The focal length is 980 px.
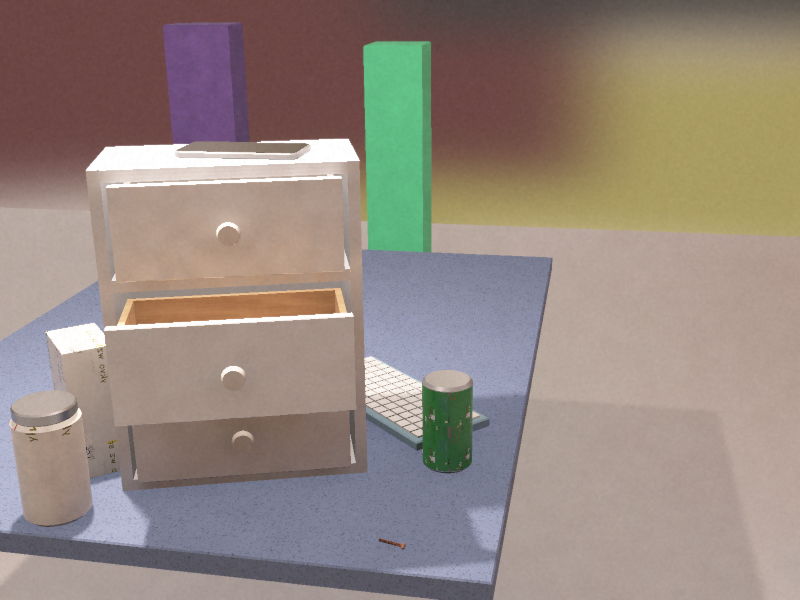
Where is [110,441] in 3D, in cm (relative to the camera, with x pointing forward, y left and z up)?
(128.0, 37.8, -18.5)

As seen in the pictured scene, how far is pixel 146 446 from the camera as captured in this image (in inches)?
48.05

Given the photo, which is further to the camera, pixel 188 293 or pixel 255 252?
pixel 188 293

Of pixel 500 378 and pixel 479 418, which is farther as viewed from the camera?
pixel 500 378

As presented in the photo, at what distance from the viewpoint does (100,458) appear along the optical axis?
127.9cm

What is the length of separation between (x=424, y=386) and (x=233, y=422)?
0.245 meters

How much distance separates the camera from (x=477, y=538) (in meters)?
1.134

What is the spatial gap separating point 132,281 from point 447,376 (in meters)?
0.414

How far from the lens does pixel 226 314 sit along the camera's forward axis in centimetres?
123.2

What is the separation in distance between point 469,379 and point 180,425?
0.369 m

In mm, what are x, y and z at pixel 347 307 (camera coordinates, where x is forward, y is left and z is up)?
(1278, 68, -10)

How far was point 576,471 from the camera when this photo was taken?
9.616 feet

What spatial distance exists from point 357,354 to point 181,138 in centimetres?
191.6

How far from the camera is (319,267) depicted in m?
1.177

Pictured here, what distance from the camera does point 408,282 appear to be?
2.064 meters

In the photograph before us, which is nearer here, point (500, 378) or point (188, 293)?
point (188, 293)

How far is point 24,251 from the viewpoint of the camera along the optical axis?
532.9cm
